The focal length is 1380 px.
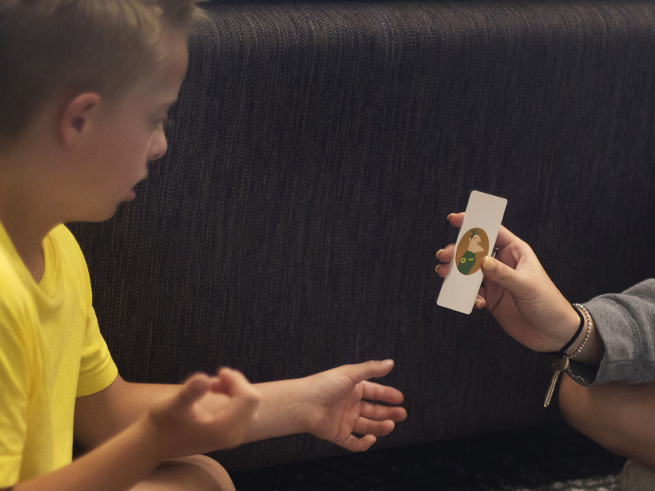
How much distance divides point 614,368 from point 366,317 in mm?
305

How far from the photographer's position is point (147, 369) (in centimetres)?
156

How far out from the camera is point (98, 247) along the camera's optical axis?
1.47m

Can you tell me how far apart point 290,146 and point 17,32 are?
50 cm

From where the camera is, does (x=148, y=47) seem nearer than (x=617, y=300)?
Yes

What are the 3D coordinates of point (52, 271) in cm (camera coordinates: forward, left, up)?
(121, 23, -2)

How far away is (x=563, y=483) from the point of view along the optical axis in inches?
71.0

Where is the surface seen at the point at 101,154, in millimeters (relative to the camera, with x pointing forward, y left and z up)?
(1112, 175, 72)

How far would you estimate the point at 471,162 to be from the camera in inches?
65.1

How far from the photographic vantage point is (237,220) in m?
1.55

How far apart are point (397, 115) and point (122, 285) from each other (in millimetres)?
363

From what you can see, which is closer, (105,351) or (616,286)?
(105,351)

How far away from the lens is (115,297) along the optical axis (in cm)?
151

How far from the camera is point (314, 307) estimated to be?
5.36 ft

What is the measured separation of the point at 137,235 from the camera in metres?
1.49

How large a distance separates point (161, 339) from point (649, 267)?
686mm

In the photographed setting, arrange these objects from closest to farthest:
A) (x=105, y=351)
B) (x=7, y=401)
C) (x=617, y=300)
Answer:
(x=7, y=401)
(x=105, y=351)
(x=617, y=300)

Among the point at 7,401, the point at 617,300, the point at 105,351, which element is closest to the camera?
the point at 7,401

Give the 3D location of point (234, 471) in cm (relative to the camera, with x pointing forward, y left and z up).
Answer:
(172, 11, -28)

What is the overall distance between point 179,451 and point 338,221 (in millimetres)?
606

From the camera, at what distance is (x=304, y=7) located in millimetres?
1557

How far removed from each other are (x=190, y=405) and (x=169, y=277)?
540 millimetres
